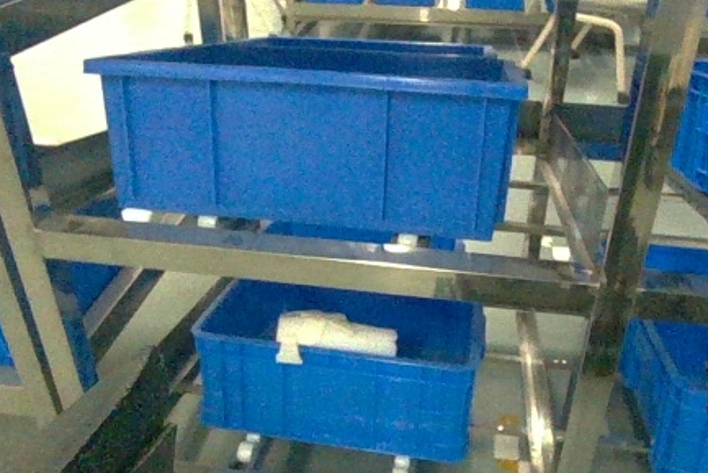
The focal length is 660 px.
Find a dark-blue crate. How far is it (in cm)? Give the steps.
Position in the image: (229, 131)
Endpoints: (109, 123), (511, 149)
Apparent size = √((511 - 109)² + (149 - 123)²) = 403 px
Physical size ≈ 44.4 cm
Depth = focal length · physical size / apparent size = 660 · 44.4 / 403 = 72.7 cm
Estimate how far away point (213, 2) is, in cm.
132.4
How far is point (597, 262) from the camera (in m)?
0.674
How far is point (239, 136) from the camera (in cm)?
71.1
